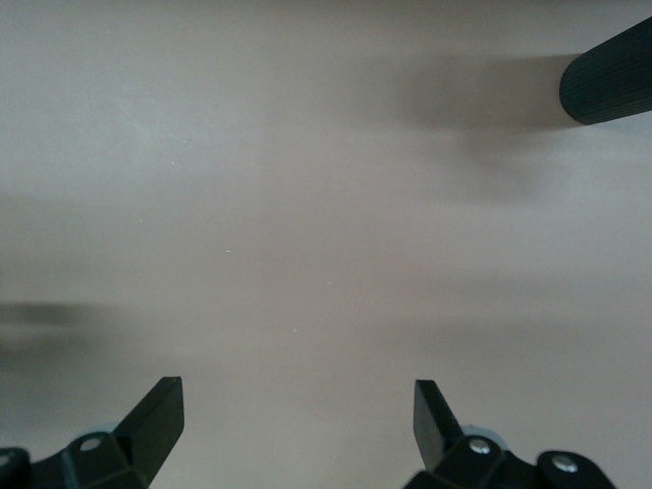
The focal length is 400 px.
Prompt: Tell me the distance between the camera and pixel (387, 256).
Response: About 565 mm.

Prompt: How far does pixel (245, 294) lie from the point of view of this shot?
Response: It's 575 mm away.

Prompt: Which is nearer to us in this shot, pixel (175, 473) or pixel (54, 23)?
Response: Pixel (54, 23).

Prompt: So how far is pixel (175, 473) from pixel (387, 256)?
Response: I'd say 478 mm.

Prompt: Say how far pixel (285, 117) is from pixel (54, 23).
Response: Estimated: 331 mm.

